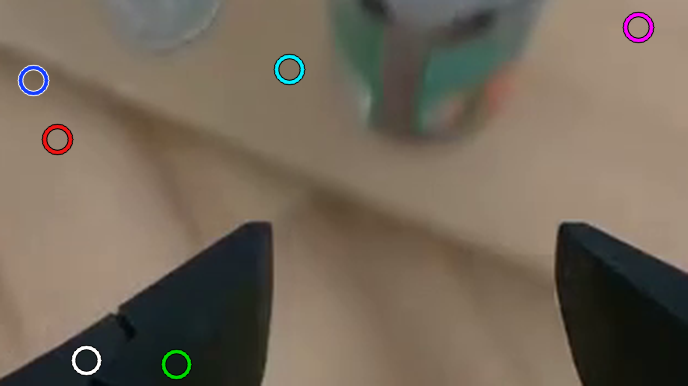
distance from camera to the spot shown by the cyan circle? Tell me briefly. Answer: Estimated at 266 millimeters.
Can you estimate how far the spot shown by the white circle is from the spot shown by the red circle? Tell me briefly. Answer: Looks like 268 millimeters.
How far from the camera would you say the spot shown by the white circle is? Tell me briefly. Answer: 66 millimeters, roughly.
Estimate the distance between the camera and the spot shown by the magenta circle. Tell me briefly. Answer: That's 265 millimeters.
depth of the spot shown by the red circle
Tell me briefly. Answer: Somewhere near 311 millimeters.
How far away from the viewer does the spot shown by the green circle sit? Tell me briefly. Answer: 65 millimeters or so.
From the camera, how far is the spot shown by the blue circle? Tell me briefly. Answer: Maybe 319 millimeters.
